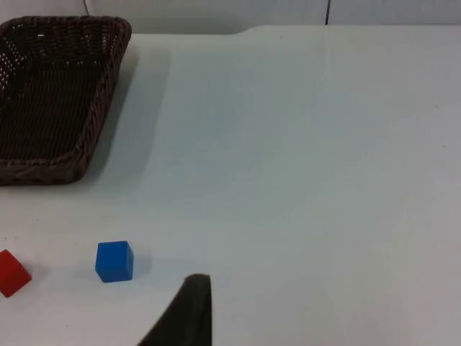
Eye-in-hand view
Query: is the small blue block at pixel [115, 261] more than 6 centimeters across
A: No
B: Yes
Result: A
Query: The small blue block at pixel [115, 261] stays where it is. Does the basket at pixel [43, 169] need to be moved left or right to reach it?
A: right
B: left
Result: A
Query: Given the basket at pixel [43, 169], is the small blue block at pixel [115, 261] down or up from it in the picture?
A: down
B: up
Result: A
